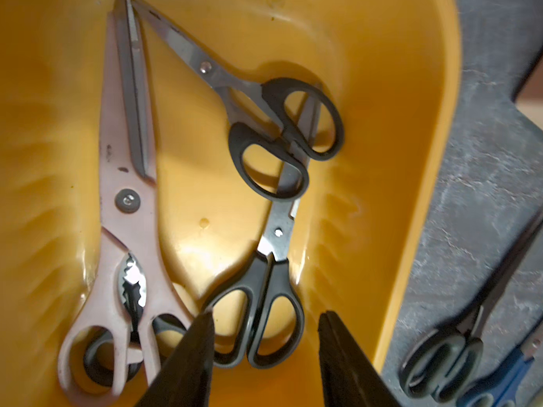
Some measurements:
Q: From the fingertips, how far forward (along the gripper axis) is the black scissors at (267, 93)? Roughly is fine.
A: 76mm
Q: distance camera the yellow box at (346, 12)
Roughly is fine.
A: 119mm
Q: I'm trying to aim at the black scissors at (267, 93) — tell me the sideways and up/down shift. Roughly is fine.
A: right by 1mm and up by 62mm
